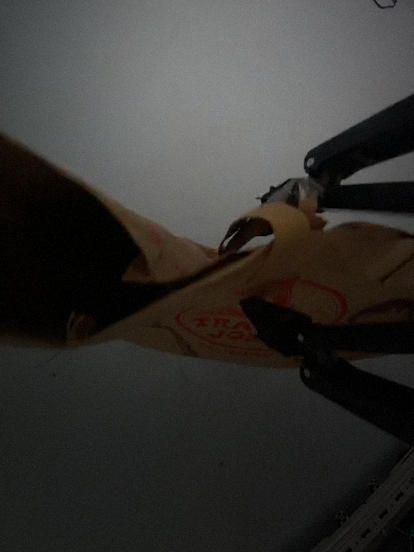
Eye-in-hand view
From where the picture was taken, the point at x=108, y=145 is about 0.38 meters away.
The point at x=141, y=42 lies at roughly 0.43 meters from the camera.
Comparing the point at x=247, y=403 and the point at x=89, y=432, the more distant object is the point at x=247, y=403.
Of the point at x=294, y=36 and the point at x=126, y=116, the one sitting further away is the point at x=294, y=36.
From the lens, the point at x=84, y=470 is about 0.31 meters away.
